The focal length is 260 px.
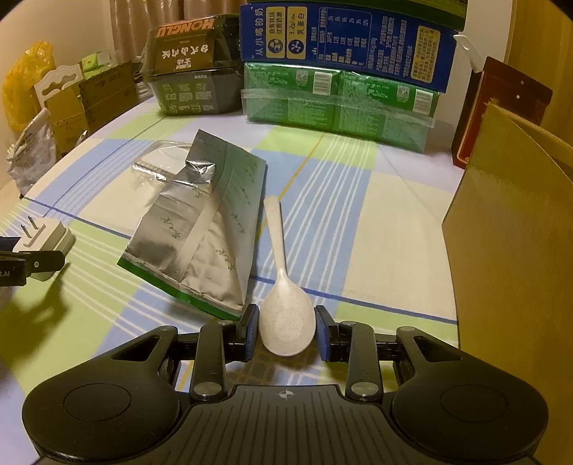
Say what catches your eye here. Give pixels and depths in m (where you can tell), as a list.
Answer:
- clear plastic tray (158, 161)
- foil pouch (201, 229): 0.159 m

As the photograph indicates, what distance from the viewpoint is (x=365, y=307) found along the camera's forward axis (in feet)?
0.565

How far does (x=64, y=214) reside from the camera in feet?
0.782

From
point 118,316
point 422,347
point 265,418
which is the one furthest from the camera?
point 118,316

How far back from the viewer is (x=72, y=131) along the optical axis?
2.418 ft

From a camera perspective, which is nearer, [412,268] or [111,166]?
[412,268]

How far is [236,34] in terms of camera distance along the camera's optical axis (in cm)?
29.6

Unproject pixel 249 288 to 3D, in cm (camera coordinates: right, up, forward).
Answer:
(-2.4, -2.8, 18.3)

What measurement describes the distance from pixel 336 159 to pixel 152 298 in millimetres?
238

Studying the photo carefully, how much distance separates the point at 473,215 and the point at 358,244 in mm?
95

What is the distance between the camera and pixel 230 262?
6.57 inches

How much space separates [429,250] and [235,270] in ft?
0.517

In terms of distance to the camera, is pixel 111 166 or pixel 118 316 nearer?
pixel 118 316

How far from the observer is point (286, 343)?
0.127m

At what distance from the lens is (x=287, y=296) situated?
138mm

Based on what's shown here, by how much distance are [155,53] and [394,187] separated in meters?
0.393

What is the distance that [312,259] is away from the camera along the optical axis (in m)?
0.199

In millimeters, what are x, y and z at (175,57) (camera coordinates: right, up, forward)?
(-162, 285, 303)
